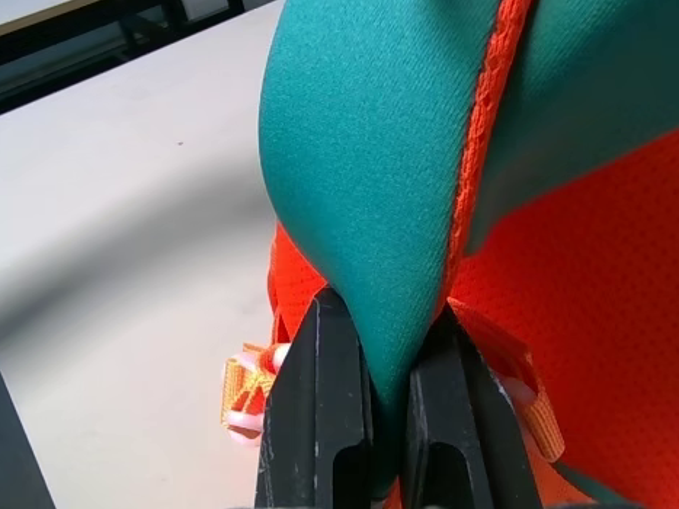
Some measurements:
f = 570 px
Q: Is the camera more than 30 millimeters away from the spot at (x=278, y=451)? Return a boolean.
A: true
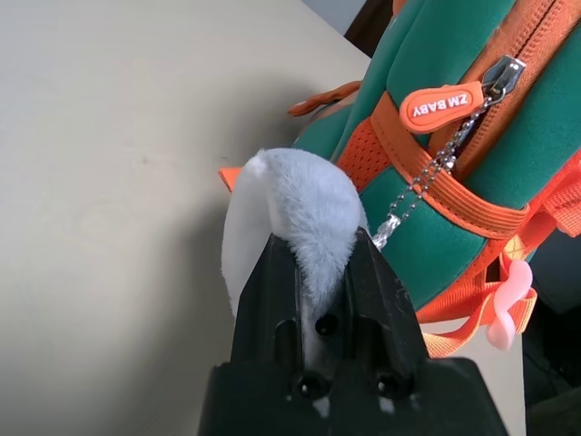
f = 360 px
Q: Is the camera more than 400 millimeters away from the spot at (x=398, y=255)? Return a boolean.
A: false
